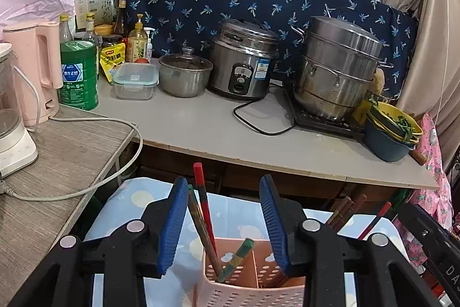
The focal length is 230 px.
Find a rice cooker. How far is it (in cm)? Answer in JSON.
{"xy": [244, 50], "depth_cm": 74.3}
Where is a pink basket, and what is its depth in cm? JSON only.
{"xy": [240, 300], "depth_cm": 21.1}
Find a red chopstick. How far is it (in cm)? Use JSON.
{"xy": [197, 167], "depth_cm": 20.3}
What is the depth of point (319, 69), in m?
0.678
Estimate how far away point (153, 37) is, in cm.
105.8
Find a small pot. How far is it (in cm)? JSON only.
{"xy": [185, 72], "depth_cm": 73.4}
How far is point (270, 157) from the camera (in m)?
0.582
